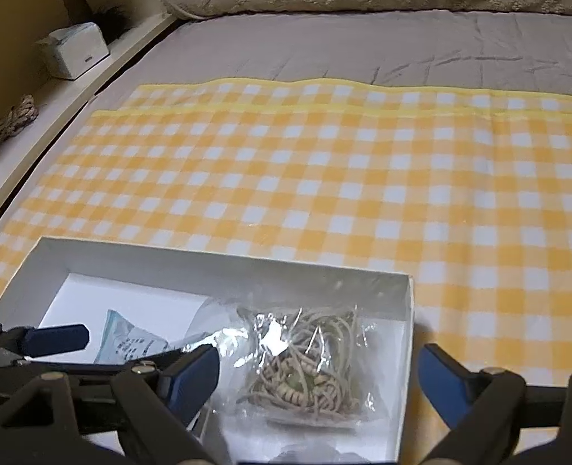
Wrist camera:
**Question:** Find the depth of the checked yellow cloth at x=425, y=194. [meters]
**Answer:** In this image, the depth of the checked yellow cloth at x=425, y=194 is roughly 0.337 meters.

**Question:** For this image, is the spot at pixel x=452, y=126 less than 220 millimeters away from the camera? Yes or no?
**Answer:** No

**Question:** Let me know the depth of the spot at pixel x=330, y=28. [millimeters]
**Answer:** The spot at pixel x=330, y=28 lies at roughly 604 millimeters from the camera.

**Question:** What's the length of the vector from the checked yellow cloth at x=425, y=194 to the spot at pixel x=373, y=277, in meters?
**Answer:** The actual distance between the checked yellow cloth at x=425, y=194 and the spot at pixel x=373, y=277 is close to 0.127 meters.

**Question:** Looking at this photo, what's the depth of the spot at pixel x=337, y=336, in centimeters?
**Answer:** The camera is separated from the spot at pixel x=337, y=336 by 23.8 centimeters.

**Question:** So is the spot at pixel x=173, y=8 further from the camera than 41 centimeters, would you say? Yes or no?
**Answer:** Yes

